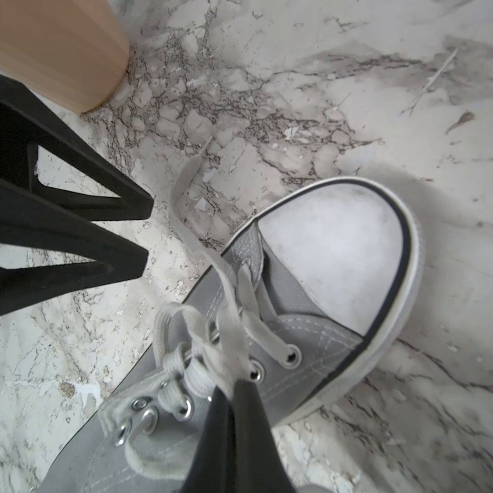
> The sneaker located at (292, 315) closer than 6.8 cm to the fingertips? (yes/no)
yes
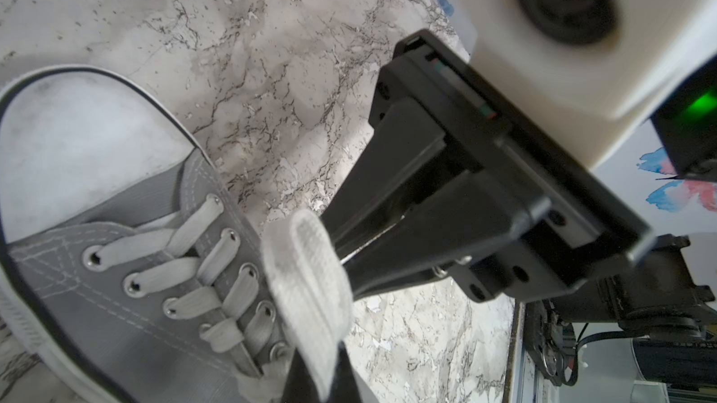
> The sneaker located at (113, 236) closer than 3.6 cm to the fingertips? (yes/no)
no
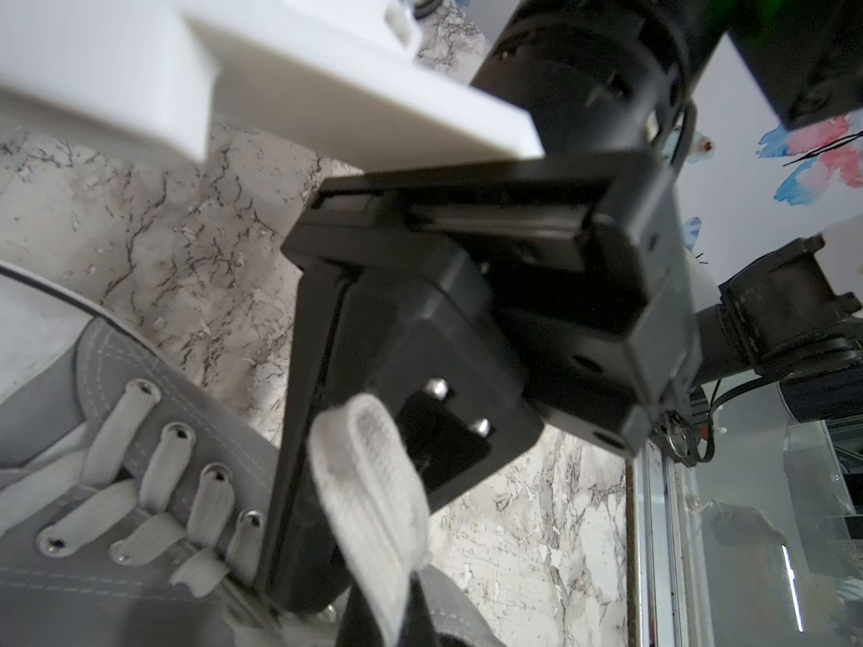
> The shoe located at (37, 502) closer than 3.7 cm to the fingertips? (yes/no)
no
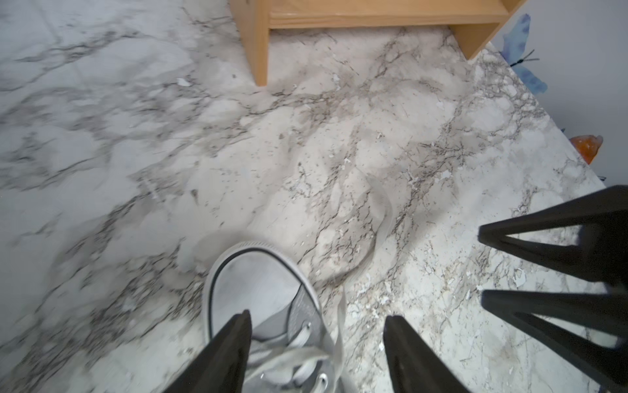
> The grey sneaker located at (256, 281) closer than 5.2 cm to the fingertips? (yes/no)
no
